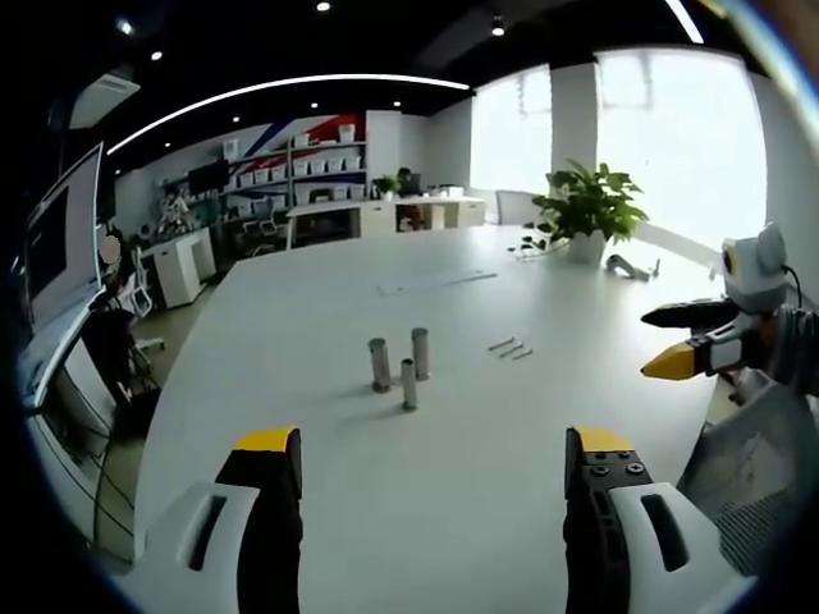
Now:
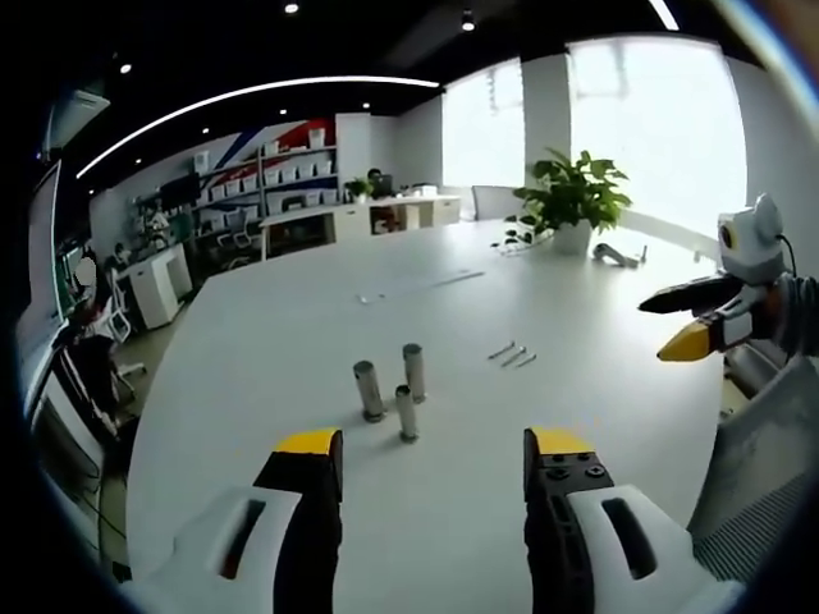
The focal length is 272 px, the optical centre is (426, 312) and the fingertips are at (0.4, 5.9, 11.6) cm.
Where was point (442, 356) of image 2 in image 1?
[449, 345]
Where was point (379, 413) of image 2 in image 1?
[387, 386]
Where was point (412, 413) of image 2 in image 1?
[413, 387]
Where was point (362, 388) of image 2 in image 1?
[375, 362]
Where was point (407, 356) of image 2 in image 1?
[415, 338]
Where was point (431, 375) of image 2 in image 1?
[436, 359]
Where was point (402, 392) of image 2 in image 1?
[406, 364]
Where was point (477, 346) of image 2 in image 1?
[482, 339]
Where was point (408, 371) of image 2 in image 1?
[415, 352]
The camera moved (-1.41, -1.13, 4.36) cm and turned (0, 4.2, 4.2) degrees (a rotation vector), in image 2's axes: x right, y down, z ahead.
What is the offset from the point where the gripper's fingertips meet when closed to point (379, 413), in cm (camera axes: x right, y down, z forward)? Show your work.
In image 1: (387, 386)
Lens distortion: too large to triangulate
Estimated depth ~ 26.1 cm
Right of the camera ~ -4.8 cm
Down from the camera ~ 10.4 cm
Offset = (right, down, depth) - fingertips = (-4.8, 10.4, 26.1) - (0.4, 5.9, 11.6) = (-5.2, 4.5, 14.5) cm
Between the fingers? no
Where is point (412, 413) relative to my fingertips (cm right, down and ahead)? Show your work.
In image 1: (413, 387)
Lens distortion: too large to triangulate
Estimated depth ~ 22.4 cm
Right of the camera ~ -1.2 cm
Down from the camera ~ 8.8 cm
Offset = (right, down, depth) - fingertips = (-1.2, 8.8, 22.4) - (0.4, 5.9, 11.6) = (-1.6, 2.9, 10.8) cm
Between the fingers? no
